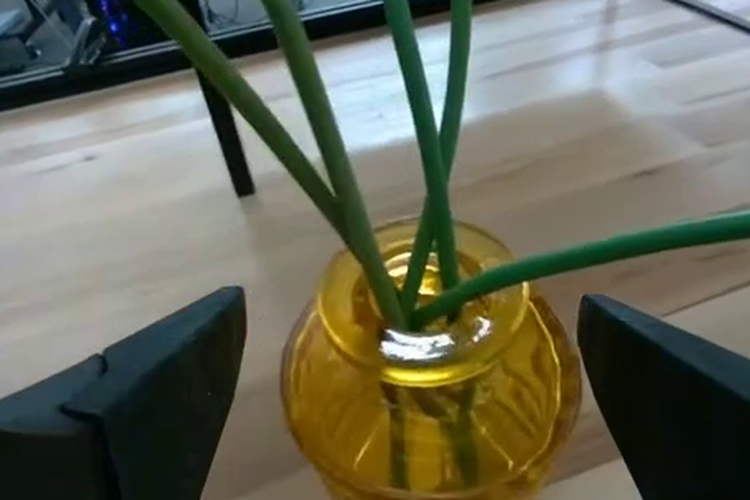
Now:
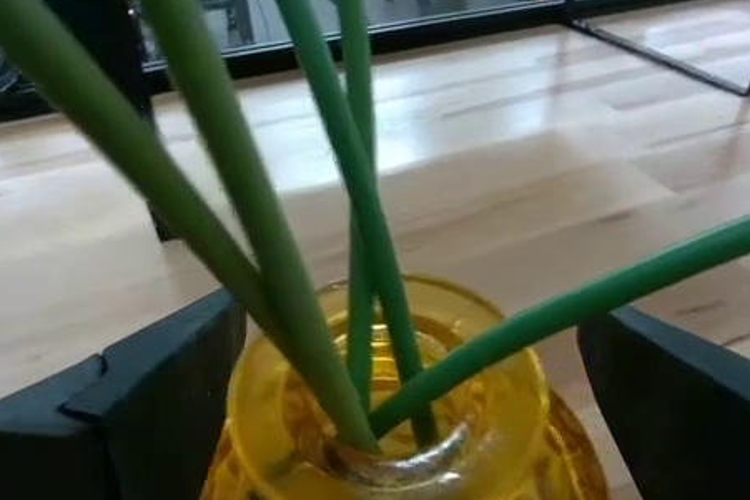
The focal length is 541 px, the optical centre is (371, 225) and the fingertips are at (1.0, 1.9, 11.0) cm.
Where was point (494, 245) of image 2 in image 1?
[530, 198]
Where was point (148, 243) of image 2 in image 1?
[228, 198]
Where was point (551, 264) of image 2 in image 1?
[582, 216]
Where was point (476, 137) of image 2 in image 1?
[520, 96]
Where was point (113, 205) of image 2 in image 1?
[195, 164]
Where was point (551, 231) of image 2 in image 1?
[584, 186]
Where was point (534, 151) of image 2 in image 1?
[575, 110]
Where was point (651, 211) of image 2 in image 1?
[682, 167]
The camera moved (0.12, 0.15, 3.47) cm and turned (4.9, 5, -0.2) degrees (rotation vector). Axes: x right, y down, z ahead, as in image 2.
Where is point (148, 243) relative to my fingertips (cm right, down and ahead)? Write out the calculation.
Match in image 1: (228, 198)
Lens distortion: small
Corrected for the turn = (228, 198) rotated by (-4.9, -5, 0.2) degrees = (176, 244)
Shift in x = 176 − 148 = 28 px
Pixels from centre = 176 − 371 = -195 px
Depth = (focal length × move right − pixels from centre × move ahead) ÷ shift = (541 × 0.12 − (-195) × 3.47) ÷ 28 = (64.92 − (-676.65)) ÷ 28 = 741.57 ÷ 28 = 26.5 cm
Right of the camera = (x − centre x) × depth ÷ focal length = (148 − 371) × 26.5 ÷ 541 = -10.9 cm
Down from the camera = (y − centre y) × depth ÷ focal length = (243 − 225) × 26.5 ÷ 541 = 0.9 cm
From the fingertips = (right, down, depth) − fingertips = (-10.9, 0.9, 26.5) − (1.0, 1.9, 11.0) = (-11.9, -1.0, 15.5) cm
Between the fingers? no
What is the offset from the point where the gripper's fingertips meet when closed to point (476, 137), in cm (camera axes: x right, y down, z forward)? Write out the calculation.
Match in image 1: (520, 96)
Lens distortion: small
Corrected for the turn = (520, 96) rotated by (-4.9, -5, 0.2) degrees = (469, 147)
Shift in y = 147 − 137 = 10 px
Pixels from centre = 147 − 225 = -78 px
Depth = (focal length × move down − pixels from centre × move ahead) ÷ shift = (541 × 0.15 − (-78) × 3.47) ÷ 10 = (81.15 − (-270.66)) ÷ 10 = 351.81 ÷ 10 = 35.2 cm
Right of the camera = (x − centre x) × depth ÷ focal length = (476 − 371) × 35.2 ÷ 541 = 6.8 cm
Down from the camera = (y − centre y) × depth ÷ focal length = (137 − 225) × 35.2 ÷ 541 = -5.7 cm
From the fingertips = (right, down, depth) − fingertips = (6.8, -5.7, 35.2) − (1.0, 1.9, 11.0) = (5.8, -7.6, 24.2) cm
Between the fingers? no
